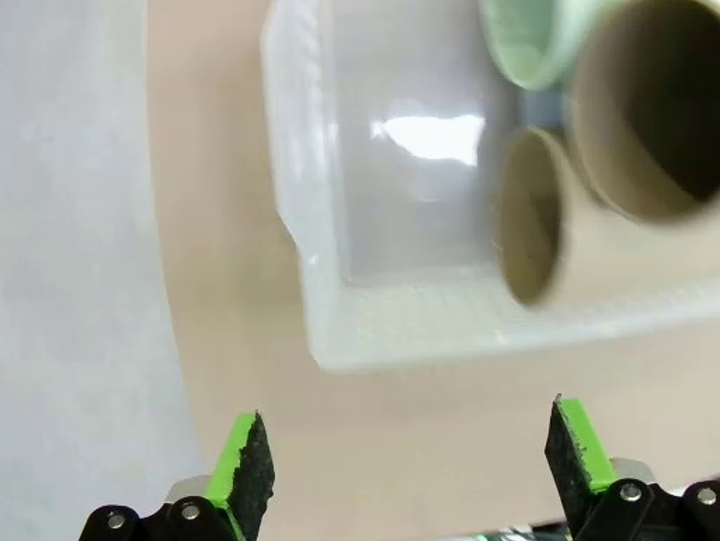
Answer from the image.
Which of pixel (166,520) and pixel (639,260) is at the front, depth-wise? Answer: pixel (166,520)
How much farther from the viewer is pixel (20,437) than pixel (594,134)? No need to be exact. Answer: 109 centimeters
I'm wondering how far pixel (98,205) is from pixel (639,260). No need to be exact. Answer: 117 centimeters
Depth estimate for pixel (98,205), please. No need to be exact. Answer: 109 centimeters
Would you say pixel (702,159) or pixel (330,519) is farther from the camera? Answer: pixel (330,519)
Give the 3D distance separating pixel (166,520) and pixel (594,134). No need to be exact. Answer: 20 centimeters
